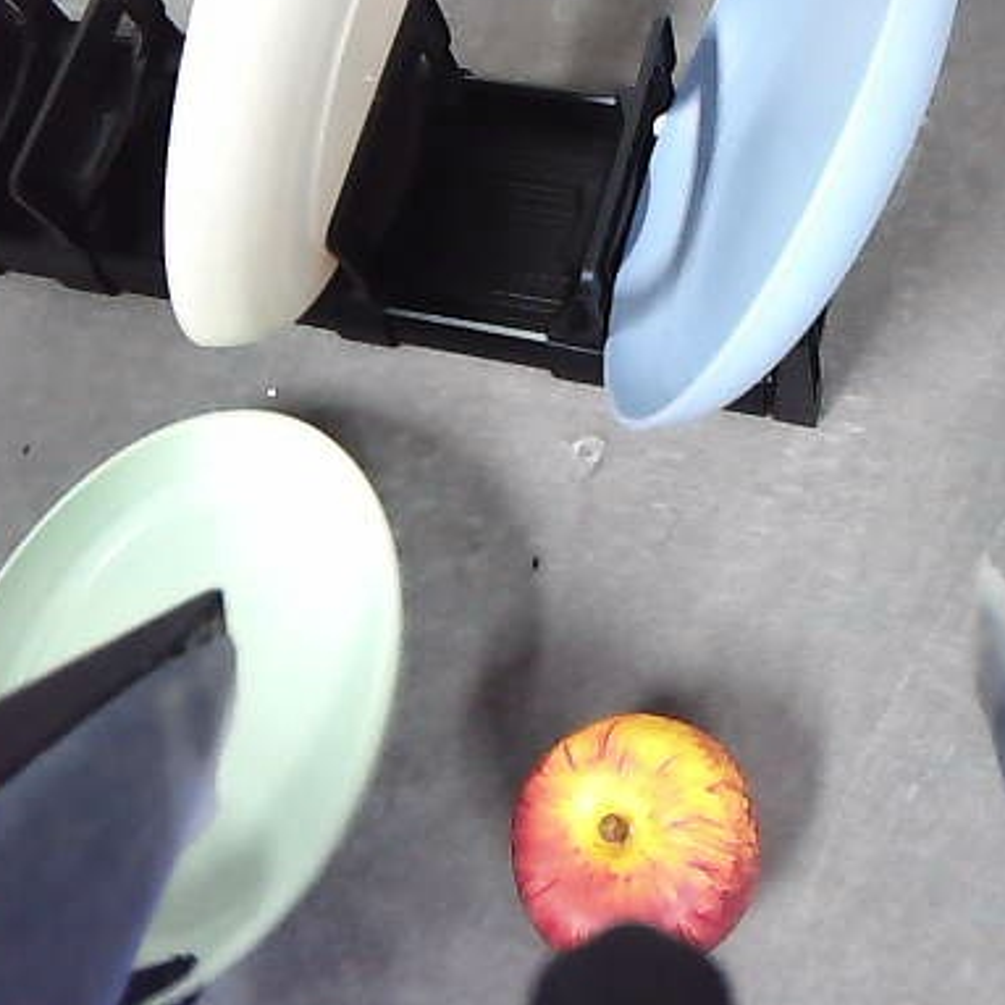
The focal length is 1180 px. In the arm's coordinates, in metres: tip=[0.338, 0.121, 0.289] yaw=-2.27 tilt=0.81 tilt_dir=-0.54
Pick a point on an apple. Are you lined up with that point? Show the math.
Apple: at (636, 833)
Where the gripper would land if it went straight down: (732, 807)
Error right in the picture ~ -0.027 m
Error up in the picture ~ -0.007 m
Picture right, in the arm's axes = (cos(yaw), sin(yaw)) = (cos(-2.27), sin(-2.27)) = (-0.644, -0.765)
Picture up, in the arm's axes = (-sin(yaw), cos(yaw)) = (0.765, -0.644)
Move = error right * picture right + error up * picture up = -0.027 * (-0.644, -0.765) + (-0.007) * (0.765, -0.644) = (0.012, 0.025) m
Target = tip + move = (0.338, 0.121) + (0.012, 0.025) = (0.350, 0.146) m
Distance to move = sqrt(0.012**2 + 0.025**2) = 0.028 m
Lined up (within 0.02 m)? 0.028 >= 0.02, so no
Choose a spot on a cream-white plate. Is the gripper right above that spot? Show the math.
Cream-white plate: at (292, 45)
Where the gripper would land if it went straight down: (732, 807)
Error right in the picture ~ -0.099 m
Error up in the picture ~ 0.173 m
Picture right, in the arm's axes = (cos(yaw), sin(yaw)) = (cos(-2.27), sin(-2.27)) = (-0.644, -0.765)
Picture up, in the arm's axes = (-sin(yaw), cos(yaw)) = (0.765, -0.644)
Move = error right * picture right + error up * picture up = -0.099 * (-0.644, -0.765) + 0.173 * (0.765, -0.644) = (0.196, -0.036) m
Target = tip + move = (0.338, 0.121) + (0.196, -0.036) = (0.534, 0.085) m
Distance to move = sqrt(0.196**2 + (-0.036)**2) = 0.199 m
Lined up (within 0.02 m)? 0.199 >= 0.02, so no
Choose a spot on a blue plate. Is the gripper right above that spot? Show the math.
Blue plate: at (791, 108)
Where the gripper would land if it went straight down: (732, 807)
Error right in the picture ~ 0.026 m
Error up in the picture ~ 0.208 m
Picture right, in the arm's axes = (cos(yaw), sin(yaw)) = (cos(-2.27), sin(-2.27)) = (-0.644, -0.765)
Picture up, in the arm's axes = (-sin(yaw), cos(yaw)) = (0.765, -0.644)
Move = error right * picture right + error up * picture up = 0.026 * (-0.644, -0.765) + 0.208 * (0.765, -0.644) = (0.142, -0.154) m
Target = tip + move = (0.338, 0.121) + (0.142, -0.154) = (0.480, -0.033) m
Distance to move = sqrt(0.142**2 + (-0.154)**2) = 0.209 m
Lined up (within 0.02 m)? 0.209 >= 0.02, so no
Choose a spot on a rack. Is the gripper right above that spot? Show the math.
Rack: at (502, 226)
Where the gripper would land if it went straight down: (732, 807)
Error right in the picture ~ -0.086 m
Error up in the picture ~ 0.219 m
Picture right, in the arm's axes = (cos(yaw), sin(yaw)) = (cos(-2.27), sin(-2.27)) = (-0.644, -0.765)
Picture up, in the arm's axes = (-sin(yaw), cos(yaw)) = (0.765, -0.644)
Move = error right * picture right + error up * picture up = -0.086 * (-0.644, -0.765) + 0.219 * (0.765, -0.644) = (0.223, -0.075) m
Target = tip + move = (0.338, 0.121) + (0.223, -0.075) = (0.561, 0.046) m
Distance to move = sqrt(0.223**2 + (-0.075)**2) = 0.235 m
Lined up (within 0.02 m)? 0.235 >= 0.02, so no
